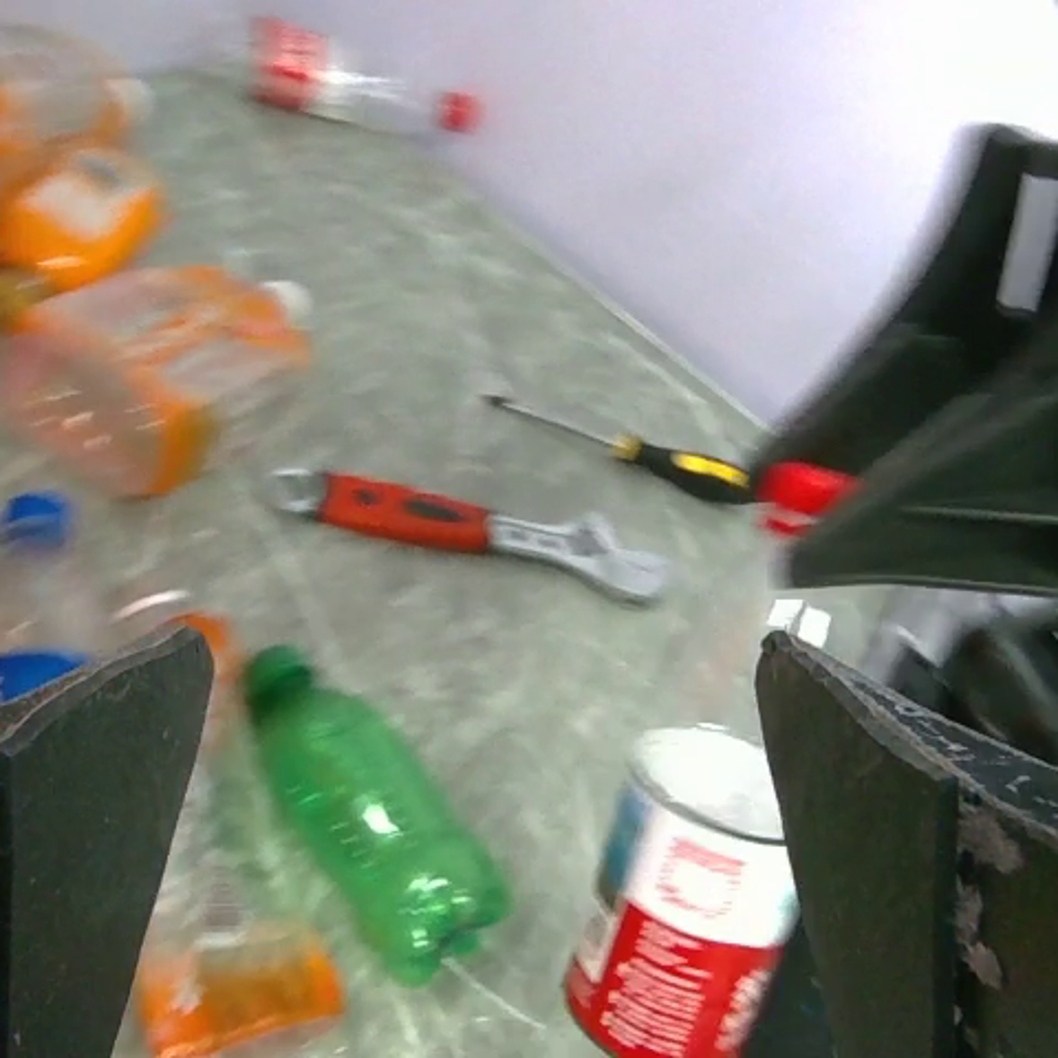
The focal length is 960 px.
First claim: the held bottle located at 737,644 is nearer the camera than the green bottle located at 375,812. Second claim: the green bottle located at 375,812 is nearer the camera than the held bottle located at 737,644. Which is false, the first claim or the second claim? The first claim.
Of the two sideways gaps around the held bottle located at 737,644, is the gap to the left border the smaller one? No.
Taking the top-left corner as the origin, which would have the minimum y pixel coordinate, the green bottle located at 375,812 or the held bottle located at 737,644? The held bottle.
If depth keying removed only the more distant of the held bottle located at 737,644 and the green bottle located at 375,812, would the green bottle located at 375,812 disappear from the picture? No.
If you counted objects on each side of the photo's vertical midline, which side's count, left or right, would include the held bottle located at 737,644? Right.
